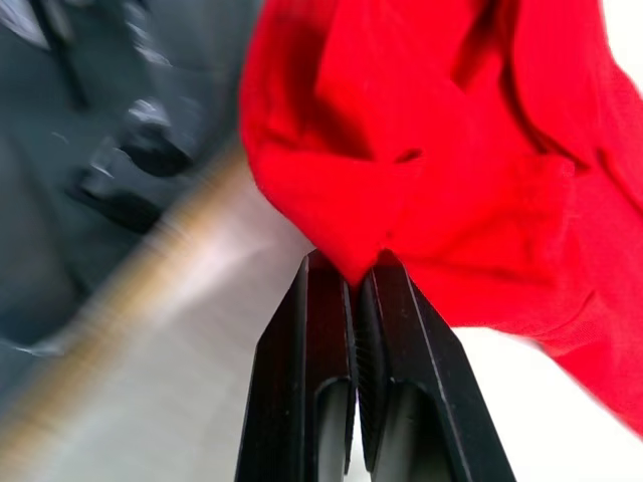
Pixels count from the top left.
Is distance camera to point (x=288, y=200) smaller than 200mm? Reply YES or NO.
YES

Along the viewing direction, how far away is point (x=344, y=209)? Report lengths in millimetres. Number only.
78

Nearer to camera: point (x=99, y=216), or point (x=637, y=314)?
point (x=637, y=314)

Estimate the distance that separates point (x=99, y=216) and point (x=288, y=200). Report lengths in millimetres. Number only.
883

